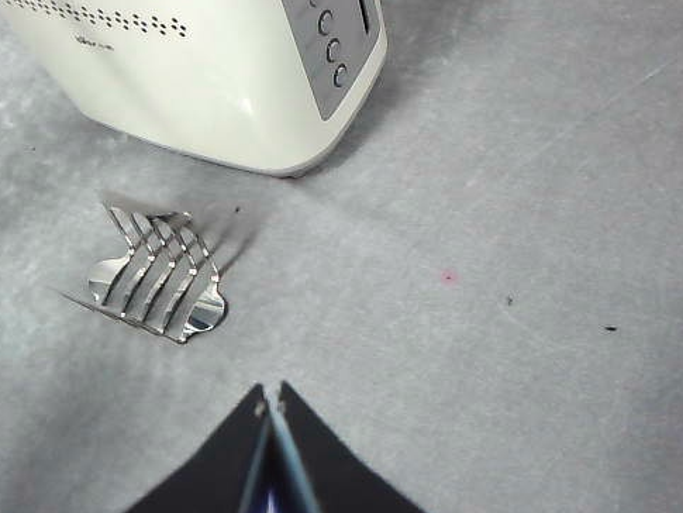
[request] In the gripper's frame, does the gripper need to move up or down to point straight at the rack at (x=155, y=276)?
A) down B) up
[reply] A
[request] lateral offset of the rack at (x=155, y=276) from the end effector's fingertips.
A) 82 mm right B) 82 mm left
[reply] B
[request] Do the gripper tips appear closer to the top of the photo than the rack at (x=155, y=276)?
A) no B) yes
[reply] A
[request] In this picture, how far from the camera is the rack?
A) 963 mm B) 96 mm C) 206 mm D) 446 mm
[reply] D
